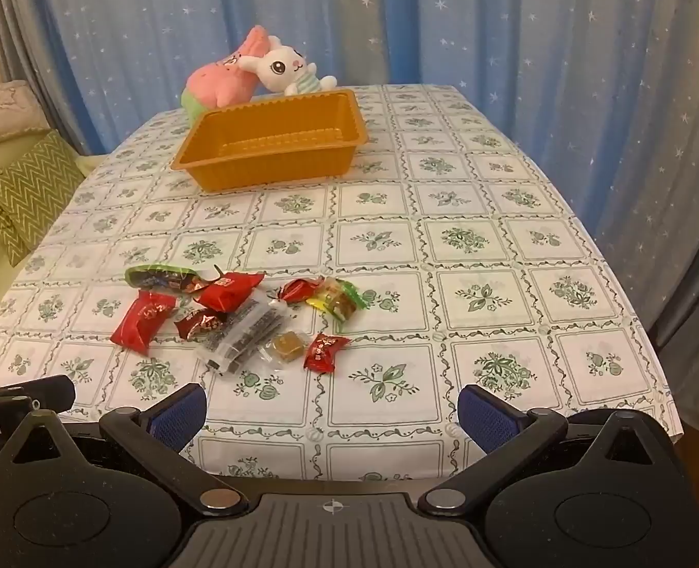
farther of the spot at (336, 182) and the spot at (285, 0): the spot at (285, 0)
more distant of the spot at (491, 475) / the spot at (591, 255): the spot at (591, 255)
depth separation the spot at (440, 94) to the spot at (541, 139): 12.6 cm
